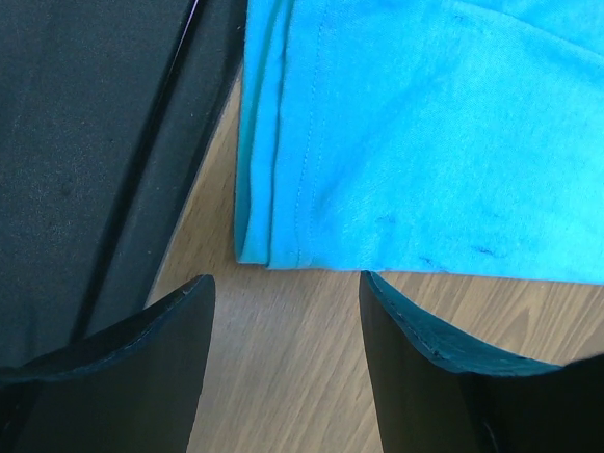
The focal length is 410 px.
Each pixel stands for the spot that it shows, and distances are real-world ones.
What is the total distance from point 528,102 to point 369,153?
8.0 centimetres

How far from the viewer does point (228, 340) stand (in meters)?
0.18

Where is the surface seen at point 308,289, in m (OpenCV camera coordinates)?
(0.003, 0.028, 0.182)

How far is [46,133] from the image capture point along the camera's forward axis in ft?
0.46

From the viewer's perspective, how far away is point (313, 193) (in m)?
0.17

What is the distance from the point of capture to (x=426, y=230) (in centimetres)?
18.7

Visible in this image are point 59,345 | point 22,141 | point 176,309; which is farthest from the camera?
point 59,345

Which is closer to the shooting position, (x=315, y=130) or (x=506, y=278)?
(x=315, y=130)

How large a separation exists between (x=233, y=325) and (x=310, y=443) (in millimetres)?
79

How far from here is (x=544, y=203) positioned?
202 millimetres

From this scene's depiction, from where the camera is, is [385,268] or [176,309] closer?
[176,309]

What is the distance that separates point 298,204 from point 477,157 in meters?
0.09

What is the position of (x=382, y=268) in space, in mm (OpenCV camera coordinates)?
(36, 19, 187)

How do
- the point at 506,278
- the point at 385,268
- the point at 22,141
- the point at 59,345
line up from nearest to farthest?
the point at 22,141 → the point at 59,345 → the point at 385,268 → the point at 506,278

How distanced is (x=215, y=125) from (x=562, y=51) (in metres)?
0.16

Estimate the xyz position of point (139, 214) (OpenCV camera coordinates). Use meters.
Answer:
(-0.062, -0.005, 0.157)

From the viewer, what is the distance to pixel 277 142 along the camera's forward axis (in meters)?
0.16

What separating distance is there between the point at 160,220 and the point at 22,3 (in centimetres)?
8.2

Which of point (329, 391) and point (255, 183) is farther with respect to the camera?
point (329, 391)

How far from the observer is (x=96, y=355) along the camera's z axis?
0.250ft

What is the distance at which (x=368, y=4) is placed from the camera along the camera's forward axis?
153 millimetres

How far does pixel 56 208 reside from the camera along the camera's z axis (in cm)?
14.7

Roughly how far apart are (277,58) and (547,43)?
0.12 meters
